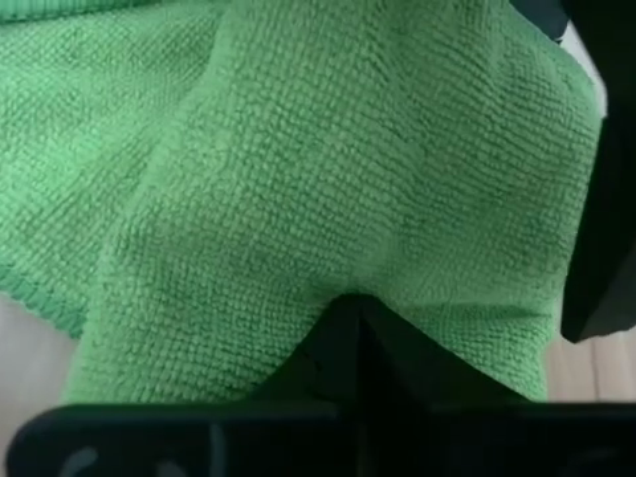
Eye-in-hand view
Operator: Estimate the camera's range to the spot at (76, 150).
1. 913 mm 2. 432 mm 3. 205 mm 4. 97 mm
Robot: 4
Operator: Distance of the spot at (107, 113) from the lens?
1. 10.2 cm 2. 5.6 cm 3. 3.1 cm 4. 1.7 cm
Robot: 1
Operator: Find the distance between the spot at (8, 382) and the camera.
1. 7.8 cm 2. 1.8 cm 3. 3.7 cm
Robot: 1
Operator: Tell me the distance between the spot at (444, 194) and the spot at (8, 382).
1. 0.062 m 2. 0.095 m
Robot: 2
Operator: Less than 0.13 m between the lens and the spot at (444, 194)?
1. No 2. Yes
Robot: 2
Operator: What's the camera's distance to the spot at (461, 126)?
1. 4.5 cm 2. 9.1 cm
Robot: 2
